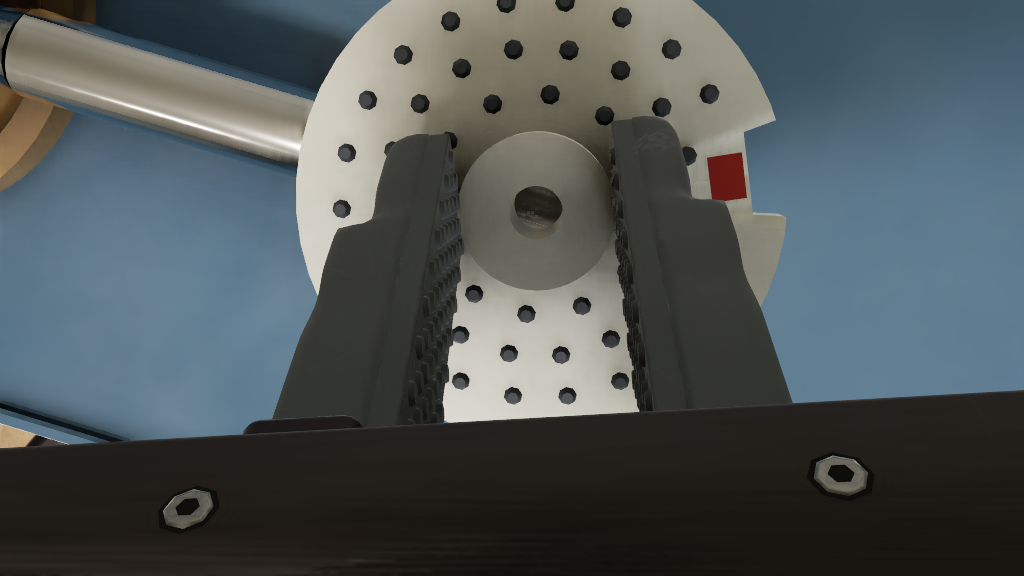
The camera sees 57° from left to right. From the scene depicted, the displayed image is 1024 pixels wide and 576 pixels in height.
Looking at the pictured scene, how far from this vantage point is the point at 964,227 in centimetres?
25.0

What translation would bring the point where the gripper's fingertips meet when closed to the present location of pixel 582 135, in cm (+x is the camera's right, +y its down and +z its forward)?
(0.9, -0.8, 0.4)

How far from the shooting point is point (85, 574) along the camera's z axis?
7.0 centimetres

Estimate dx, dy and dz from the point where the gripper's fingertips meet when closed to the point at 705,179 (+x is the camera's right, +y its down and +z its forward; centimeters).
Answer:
(3.1, 0.0, 0.4)

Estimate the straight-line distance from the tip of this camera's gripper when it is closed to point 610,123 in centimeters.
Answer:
1.7

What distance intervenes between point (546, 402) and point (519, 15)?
0.231 ft

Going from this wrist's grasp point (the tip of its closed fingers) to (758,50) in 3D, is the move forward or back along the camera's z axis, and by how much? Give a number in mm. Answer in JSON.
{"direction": "forward", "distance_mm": 82}

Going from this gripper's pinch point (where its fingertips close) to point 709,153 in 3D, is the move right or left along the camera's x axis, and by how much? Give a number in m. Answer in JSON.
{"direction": "right", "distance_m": 0.031}

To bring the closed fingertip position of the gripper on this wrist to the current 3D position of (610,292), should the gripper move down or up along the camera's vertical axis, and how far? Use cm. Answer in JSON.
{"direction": "down", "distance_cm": 2.0}

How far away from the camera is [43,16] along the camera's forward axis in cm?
22.5

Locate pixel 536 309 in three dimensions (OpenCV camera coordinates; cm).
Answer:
(0.5, 0.4, 17.3)

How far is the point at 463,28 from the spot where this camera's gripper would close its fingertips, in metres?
0.029

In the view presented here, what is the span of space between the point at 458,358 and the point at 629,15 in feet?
0.226

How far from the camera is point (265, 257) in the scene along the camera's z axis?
0.262 m

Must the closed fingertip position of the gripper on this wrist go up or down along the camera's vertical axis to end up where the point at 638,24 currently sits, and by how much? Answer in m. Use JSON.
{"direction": "up", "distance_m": 0.027}

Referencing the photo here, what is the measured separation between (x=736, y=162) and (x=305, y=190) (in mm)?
78

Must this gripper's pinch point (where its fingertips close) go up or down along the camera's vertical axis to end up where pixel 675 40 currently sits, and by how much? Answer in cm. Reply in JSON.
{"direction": "up", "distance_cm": 2.4}

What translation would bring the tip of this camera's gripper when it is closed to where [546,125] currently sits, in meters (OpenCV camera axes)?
(0.002, -0.010, 0.004)

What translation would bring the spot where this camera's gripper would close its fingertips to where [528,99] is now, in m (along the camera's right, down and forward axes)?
(-0.001, -0.014, 0.003)

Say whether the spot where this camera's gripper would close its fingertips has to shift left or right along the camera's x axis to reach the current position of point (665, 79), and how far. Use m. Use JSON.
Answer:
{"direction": "right", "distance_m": 0.023}
